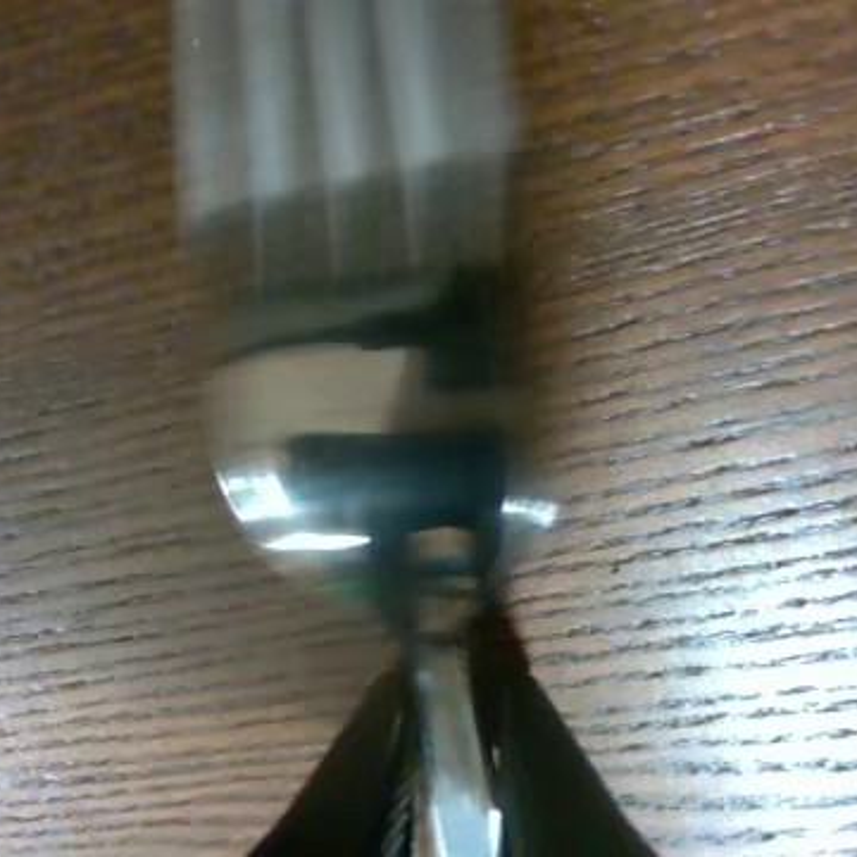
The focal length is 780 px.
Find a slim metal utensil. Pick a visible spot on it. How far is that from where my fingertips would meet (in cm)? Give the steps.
Where the fingertips would meet: at (448, 709), depth: about 9.5 cm
Slim metal utensil: at (343, 94), depth: about 7.2 cm
Ahead = object depth - fingertip depth = 7.2 - 9.5 = -2.3 cm
Right of the fingertips: about -1.0 cm
Down from the fingertips: about -6.6 cm
Total distance = sqrt(ahead^2 + right^2 + down^2) = sqrt((-2.3)^2 + (-1.0)^2 + (-6.6)^2) = 7.1 cm
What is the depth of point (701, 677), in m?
0.094
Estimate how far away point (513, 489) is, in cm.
8.5
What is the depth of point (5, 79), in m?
0.075
